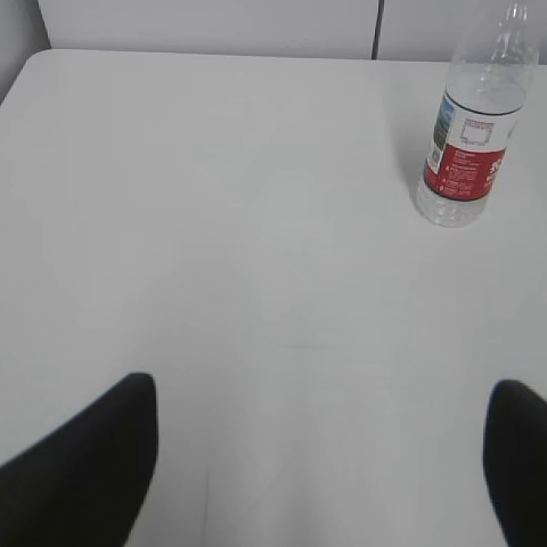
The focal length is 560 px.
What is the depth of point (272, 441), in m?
0.349
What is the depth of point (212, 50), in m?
0.721
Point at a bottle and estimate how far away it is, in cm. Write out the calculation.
Position in the image: (495, 59)
Opposite edges: (442, 99), (516, 124)
Size in pixels = sqrt((516 - 442)^2 + (124 - 99)^2) = 78 px
Physical size ≈ 5.8 cm
Depth = focal length * physical size / size in pixels = 560 * 5.8 / 78 = 41.6 cm
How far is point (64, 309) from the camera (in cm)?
40.8
